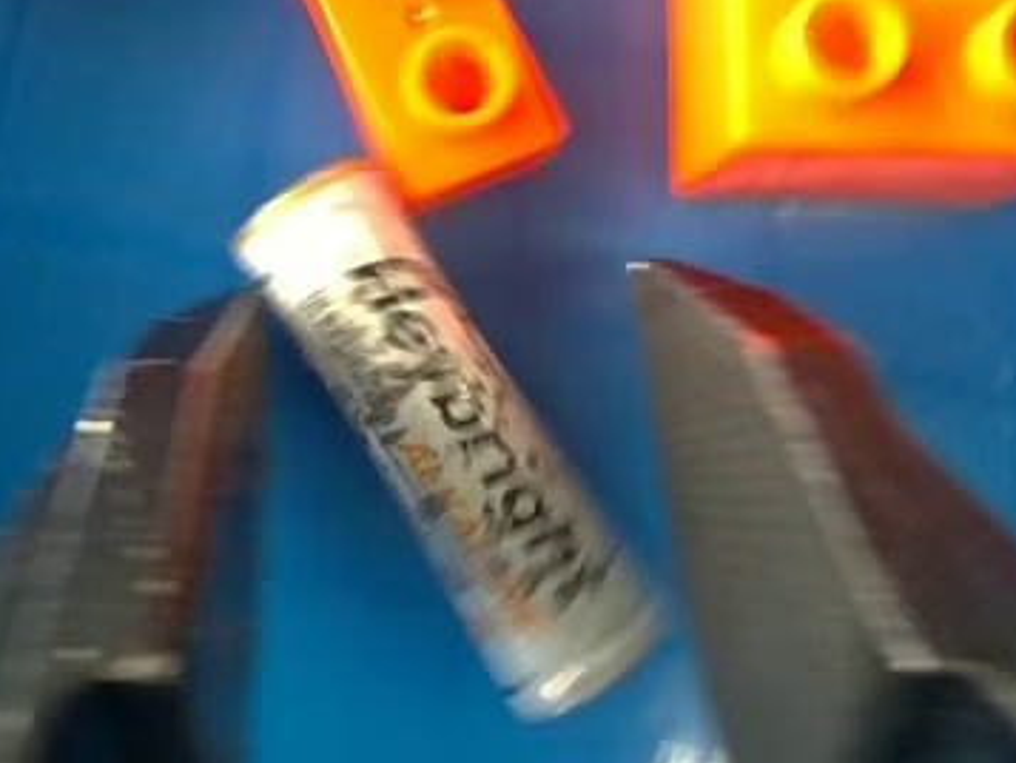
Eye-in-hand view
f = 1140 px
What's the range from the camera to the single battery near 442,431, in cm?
roughly 9.2 cm
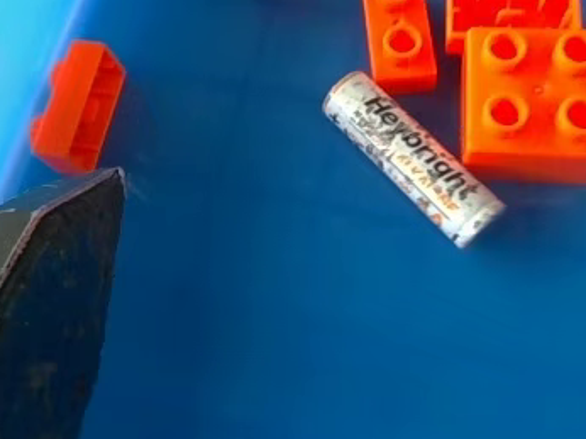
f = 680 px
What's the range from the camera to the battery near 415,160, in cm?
roughly 14.6 cm
